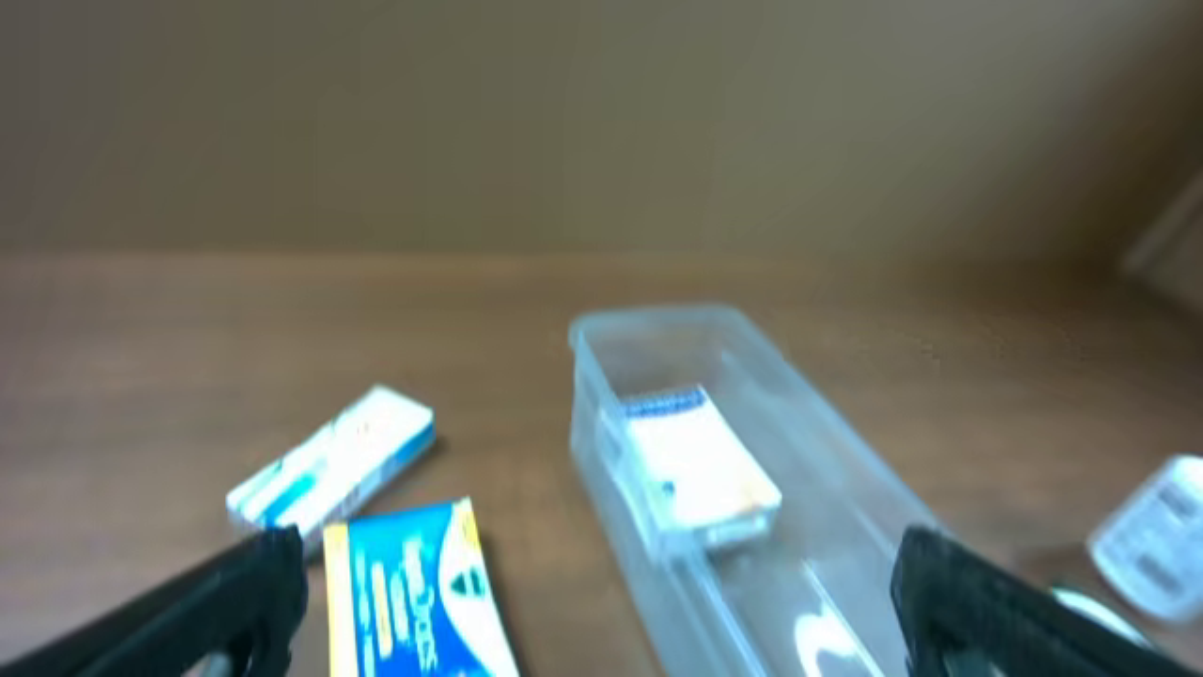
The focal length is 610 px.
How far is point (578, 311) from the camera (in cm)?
58.6
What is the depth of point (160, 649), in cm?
6.5
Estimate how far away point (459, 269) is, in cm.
61.6
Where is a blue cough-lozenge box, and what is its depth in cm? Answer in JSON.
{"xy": [416, 619], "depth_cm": 28.8}
